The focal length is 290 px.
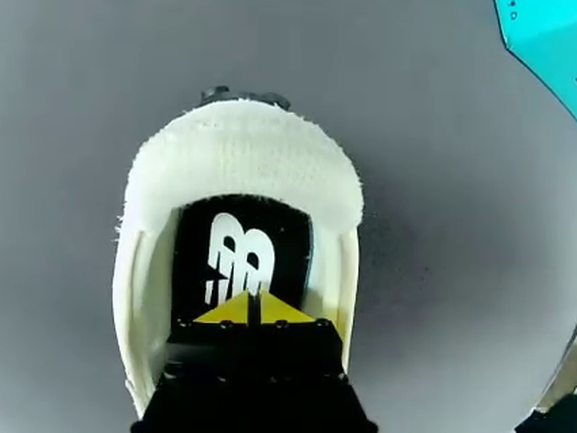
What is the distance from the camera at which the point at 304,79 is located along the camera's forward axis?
5.86 inches

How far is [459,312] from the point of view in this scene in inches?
8.36

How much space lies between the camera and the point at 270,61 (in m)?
0.143

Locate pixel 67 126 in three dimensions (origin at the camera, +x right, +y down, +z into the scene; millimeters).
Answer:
(-129, -50, 124)

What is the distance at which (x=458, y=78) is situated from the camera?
171 millimetres

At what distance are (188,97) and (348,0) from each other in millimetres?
123

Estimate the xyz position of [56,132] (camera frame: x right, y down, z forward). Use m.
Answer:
(-0.137, -0.047, 0.123)

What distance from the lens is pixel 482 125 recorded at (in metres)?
0.183

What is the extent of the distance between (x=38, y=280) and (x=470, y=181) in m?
0.322

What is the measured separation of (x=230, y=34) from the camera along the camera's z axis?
0.443 ft

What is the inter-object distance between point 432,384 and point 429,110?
25.7 cm

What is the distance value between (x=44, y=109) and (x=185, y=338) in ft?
0.532

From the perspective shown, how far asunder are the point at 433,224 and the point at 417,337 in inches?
3.76

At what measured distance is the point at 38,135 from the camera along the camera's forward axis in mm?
119

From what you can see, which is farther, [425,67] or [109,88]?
[425,67]

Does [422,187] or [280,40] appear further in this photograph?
[422,187]

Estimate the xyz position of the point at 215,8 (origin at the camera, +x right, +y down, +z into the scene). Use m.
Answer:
(-0.040, -0.120, 0.129)

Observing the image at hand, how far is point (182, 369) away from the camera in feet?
0.207

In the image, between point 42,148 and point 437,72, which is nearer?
point 42,148

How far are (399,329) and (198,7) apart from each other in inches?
10.23

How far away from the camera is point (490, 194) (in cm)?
19.6
